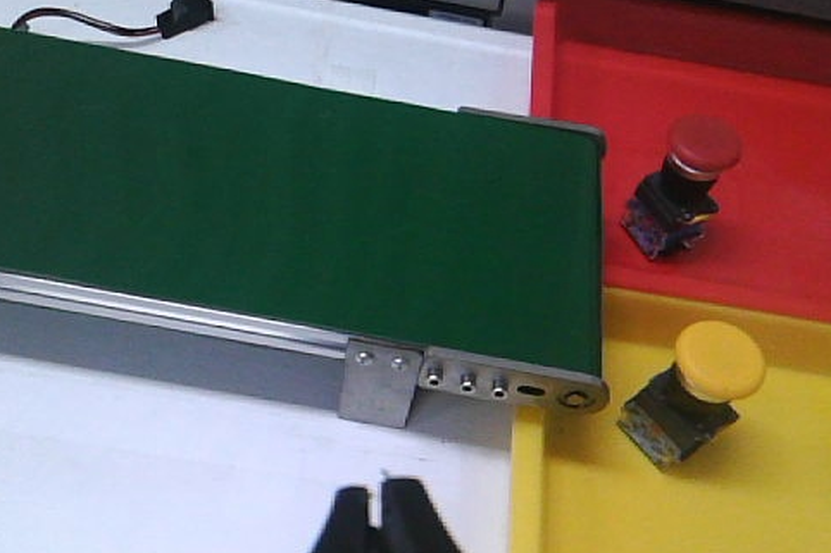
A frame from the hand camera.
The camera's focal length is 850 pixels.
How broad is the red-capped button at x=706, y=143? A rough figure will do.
4 cm

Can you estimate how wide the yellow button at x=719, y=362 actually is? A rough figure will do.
4 cm

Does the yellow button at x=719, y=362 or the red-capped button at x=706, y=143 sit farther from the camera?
the red-capped button

